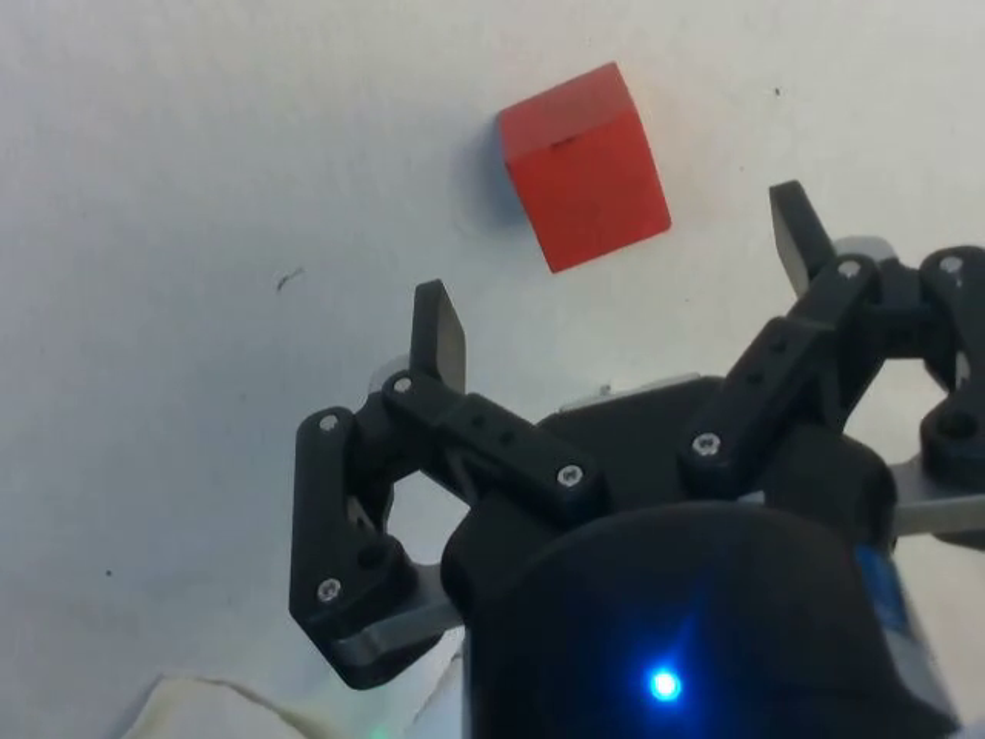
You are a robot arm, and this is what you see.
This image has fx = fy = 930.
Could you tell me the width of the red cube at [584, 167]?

I'd estimate 0.049 m.

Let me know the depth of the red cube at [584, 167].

I'd estimate 0.330 m.

